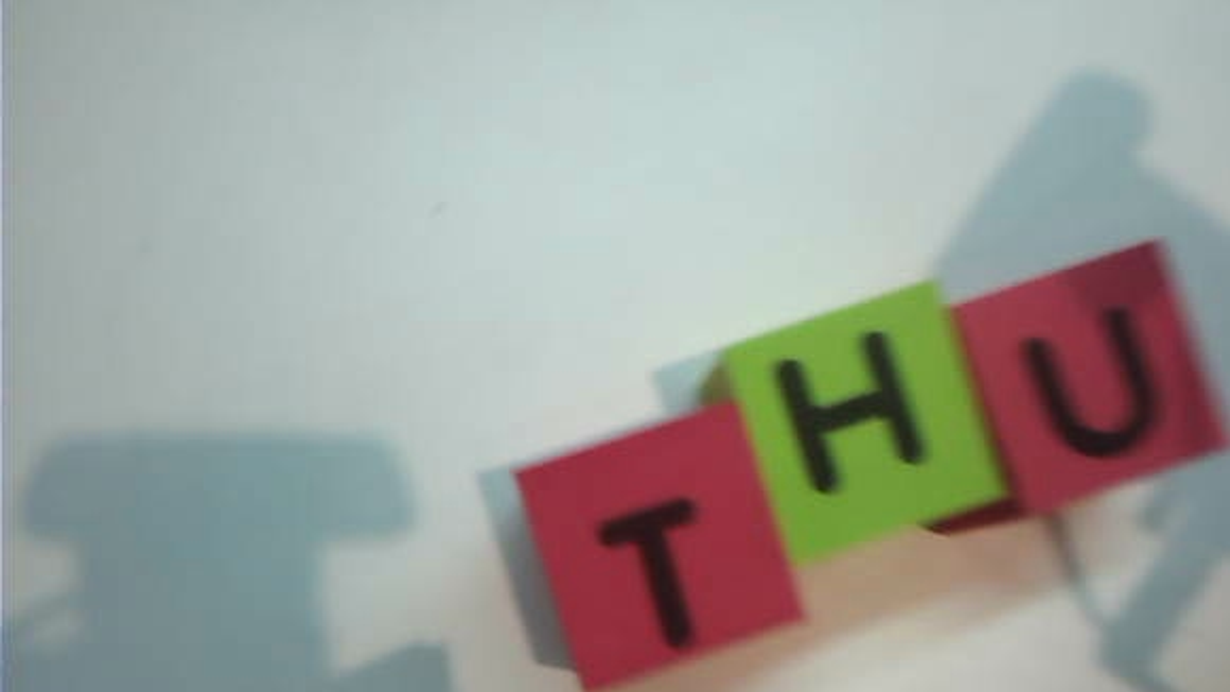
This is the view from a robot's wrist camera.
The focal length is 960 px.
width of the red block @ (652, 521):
4.8 cm
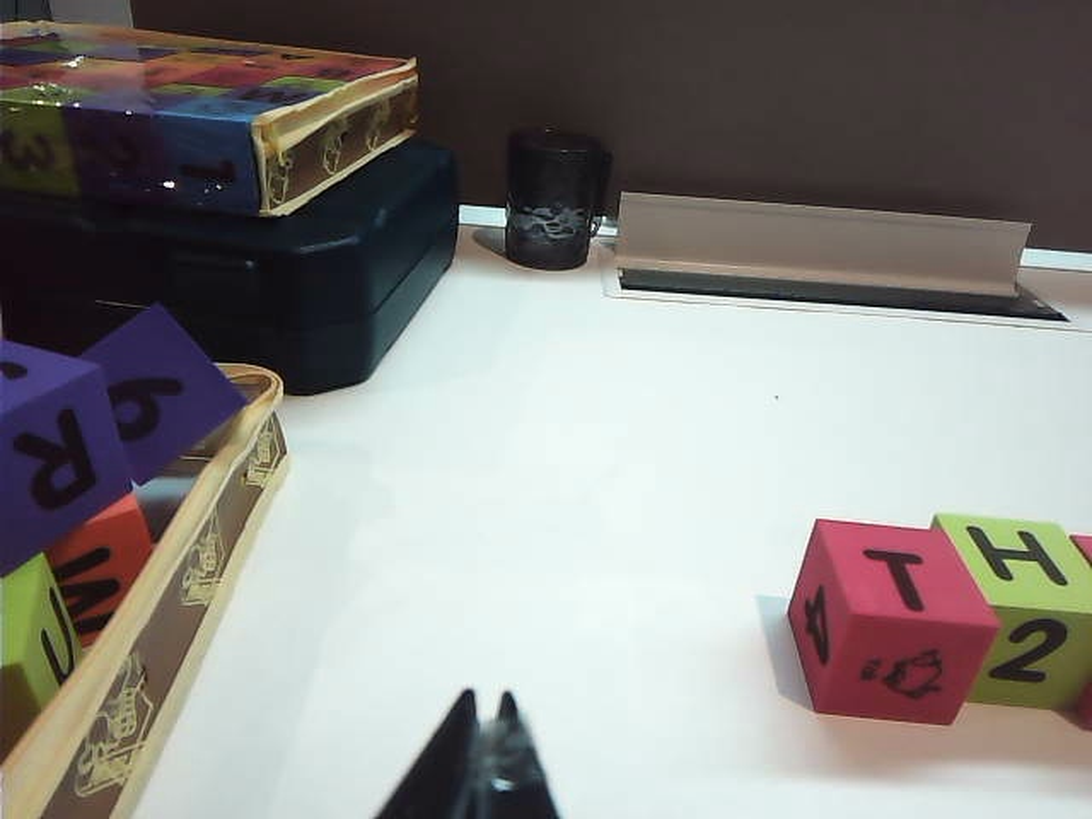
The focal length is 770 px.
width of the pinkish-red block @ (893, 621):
7.7 cm
